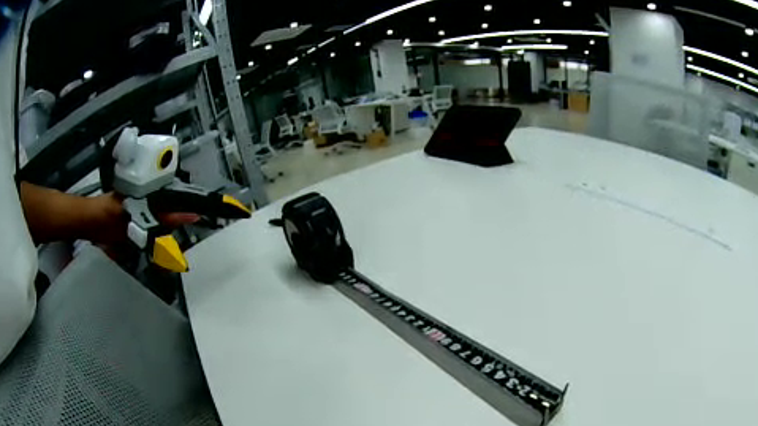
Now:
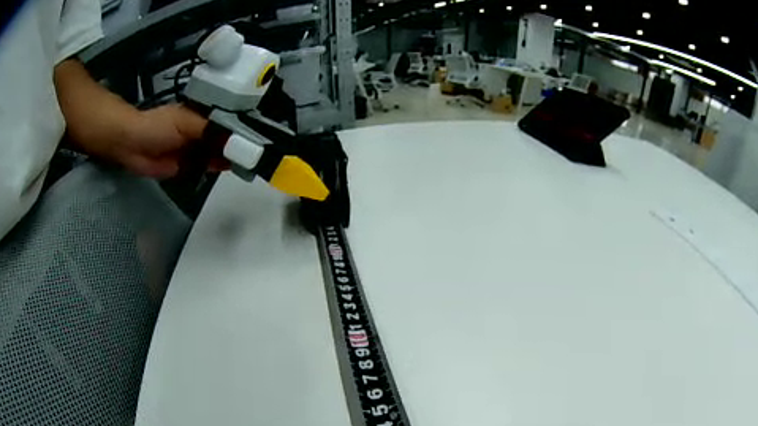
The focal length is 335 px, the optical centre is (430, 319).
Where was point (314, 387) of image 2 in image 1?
[420, 383]
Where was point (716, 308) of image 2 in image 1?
[647, 232]
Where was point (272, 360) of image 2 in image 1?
[369, 381]
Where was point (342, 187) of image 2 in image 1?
[342, 240]
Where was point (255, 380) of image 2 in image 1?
[365, 402]
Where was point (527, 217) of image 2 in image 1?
[484, 220]
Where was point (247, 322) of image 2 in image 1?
[320, 366]
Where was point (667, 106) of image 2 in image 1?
[528, 86]
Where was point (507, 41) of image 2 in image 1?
[363, 77]
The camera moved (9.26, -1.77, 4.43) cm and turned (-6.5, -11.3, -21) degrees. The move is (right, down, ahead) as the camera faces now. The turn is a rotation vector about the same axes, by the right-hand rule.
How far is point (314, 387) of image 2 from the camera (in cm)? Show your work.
Match in image 1: (420, 383)
Lens distortion: small
With the camera's turn undone = (420, 383) rotated by (6.5, 11.3, 21) degrees = (469, 350)
Parallax in x = 469 - 314 = 155 px
Pixels from centre = 469 - 430 = 39 px
Depth = (focal length · move right - pixels from centre · move ahead) / parallax = (335 · 9.26 - 39 · 4.43) / 155 = (3102.1 - 172.77) / 155 = 2929.33 / 155 = 18.9 cm
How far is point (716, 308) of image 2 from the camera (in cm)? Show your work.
Match in image 1: (647, 232)
Lens distortion: too large to triangulate
Depth by eye ≈ 24.8 cm
